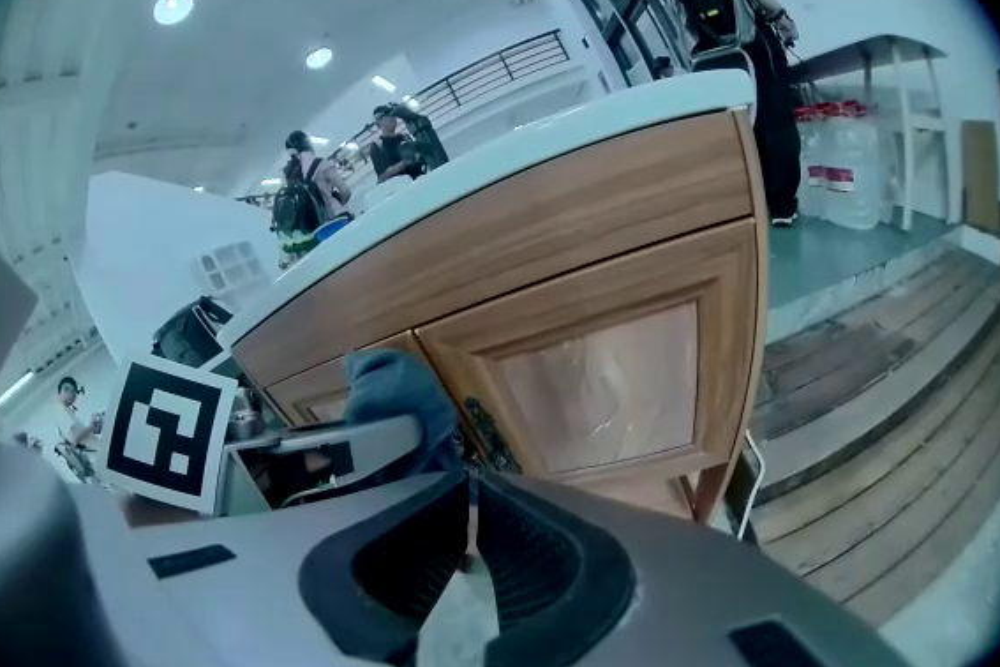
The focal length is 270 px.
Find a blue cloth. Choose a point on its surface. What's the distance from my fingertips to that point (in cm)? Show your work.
Where the fingertips would meet: pixel (456, 467), depth ~ 10.7 cm
Blue cloth: pixel (390, 385), depth ~ 18.9 cm
Forward = object depth - fingertip depth = 18.9 - 10.7 = 8.2 cm
Right of the fingertips ~ -5.3 cm
Down from the fingertips ~ -2.1 cm
Total distance = sqrt(forward**2 + right**2 + down**2) = sqrt(8.2**2 + (-5.3)**2 + (-2.1)**2) = 10.0 cm
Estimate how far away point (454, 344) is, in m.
0.218
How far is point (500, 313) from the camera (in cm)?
19.6
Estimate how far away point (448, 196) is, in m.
0.163
